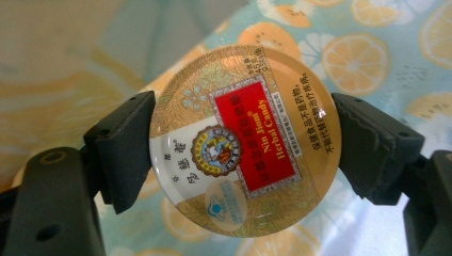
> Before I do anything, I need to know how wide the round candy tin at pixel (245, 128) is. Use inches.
2.5 in
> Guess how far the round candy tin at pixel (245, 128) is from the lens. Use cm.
7.8 cm
